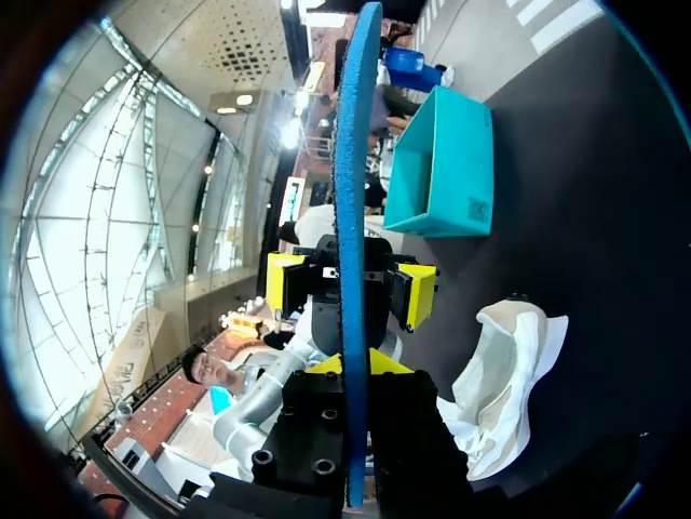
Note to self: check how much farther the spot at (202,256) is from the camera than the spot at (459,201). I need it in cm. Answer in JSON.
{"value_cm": 474}
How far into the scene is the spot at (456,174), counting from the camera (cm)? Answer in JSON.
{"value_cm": 36}
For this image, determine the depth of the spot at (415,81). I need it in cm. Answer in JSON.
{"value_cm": 215}
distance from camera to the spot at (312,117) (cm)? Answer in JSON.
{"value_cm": 516}
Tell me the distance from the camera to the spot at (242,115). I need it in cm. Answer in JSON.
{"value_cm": 467}
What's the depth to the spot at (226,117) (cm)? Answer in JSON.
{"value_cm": 449}
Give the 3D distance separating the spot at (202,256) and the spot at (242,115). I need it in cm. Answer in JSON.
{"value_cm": 409}
